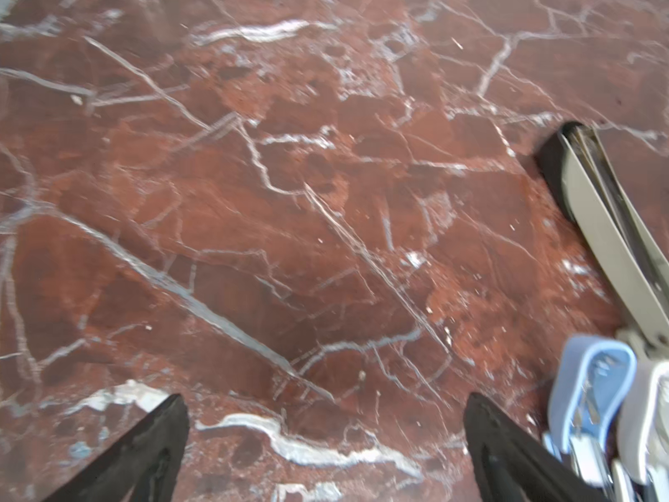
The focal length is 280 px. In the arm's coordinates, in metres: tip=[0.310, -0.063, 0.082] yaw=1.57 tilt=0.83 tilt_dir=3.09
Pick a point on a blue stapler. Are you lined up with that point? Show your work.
Blue stapler: at (590, 391)
Where the gripper would land, going straight down: (314, 391)
Offset right in the picture ≈ 0.150 m
Offset up in the picture ≈ -0.001 m
Picture right, in the arm's axes = (cos(yaw), sin(yaw)) = (cos(1.57), sin(1.57)) = (0.001, 1.000)
Picture up, in the arm's axes = (-sin(yaw), cos(yaw)) = (-1.000, 0.001)
Move = offset right × picture right + offset up × picture up = 0.150 × (0.001, 1.000) + (-0.001) × (-1.000, 0.001) = (0.001, 0.150) m
Target = tip + move = (0.310, -0.063) + (0.001, 0.150) = (0.311, 0.087) m
Distance to move = √(0.001² + 0.150²) = 0.150 m
Lined up (within 0.02 m)? 0.150 ≥ 0.02, so no
